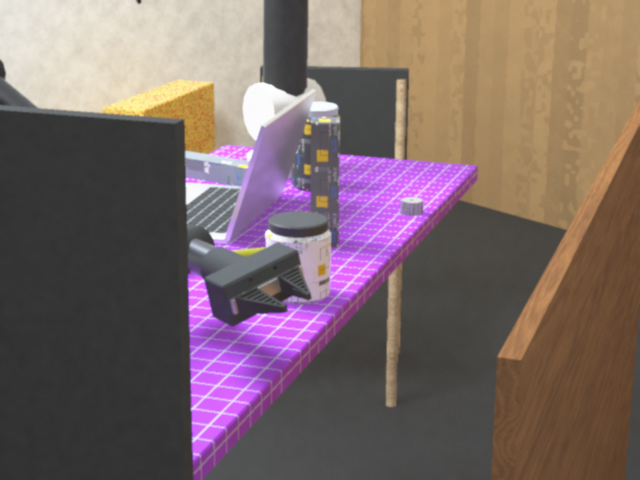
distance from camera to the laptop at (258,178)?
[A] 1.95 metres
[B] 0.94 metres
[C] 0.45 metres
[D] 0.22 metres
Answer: [A] 1.95 metres
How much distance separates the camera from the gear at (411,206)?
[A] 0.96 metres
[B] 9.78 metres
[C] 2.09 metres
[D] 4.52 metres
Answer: [C] 2.09 metres
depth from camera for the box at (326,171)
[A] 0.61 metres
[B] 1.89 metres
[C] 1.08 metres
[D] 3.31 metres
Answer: [B] 1.89 metres
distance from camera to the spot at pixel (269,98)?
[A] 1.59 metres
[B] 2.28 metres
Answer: [B] 2.28 metres
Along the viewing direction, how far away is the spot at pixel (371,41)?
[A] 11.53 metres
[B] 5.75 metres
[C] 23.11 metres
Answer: [B] 5.75 metres
